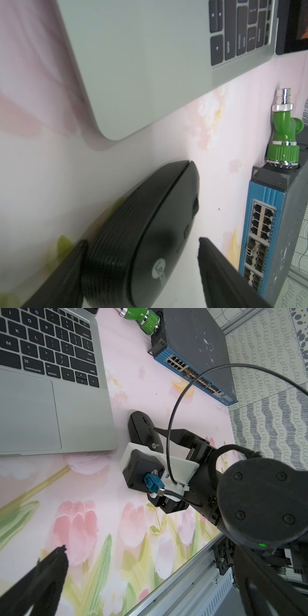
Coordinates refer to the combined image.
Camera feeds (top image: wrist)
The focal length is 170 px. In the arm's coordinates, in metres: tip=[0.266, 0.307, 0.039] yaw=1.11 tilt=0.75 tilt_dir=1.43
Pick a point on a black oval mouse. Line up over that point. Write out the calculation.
Black oval mouse: pixel (138, 226)
Going straight down, the gripper lands at: (143, 248)
Error right in the image ≈ -0.007 m
Error up in the image ≈ 0.019 m
Image right, in the arm's axes = (cos(yaw), sin(yaw)) = (cos(1.11), sin(1.11)) = (0.445, 0.896)
Image up, in the arm's axes = (-sin(yaw), cos(yaw)) = (-0.896, 0.445)
Move = error right × image right + error up × image up = -0.007 × (0.445, 0.896) + 0.019 × (-0.896, 0.445) = (-0.020, 0.002) m
Target = tip + move = (0.266, 0.307) + (-0.020, 0.002) = (0.246, 0.309) m
Distance to move = √((-0.020)² + 0.002²) = 0.02010 m
Lined up before moving (within 0.02 m)? 0.02010 ≥ 0.02, so no
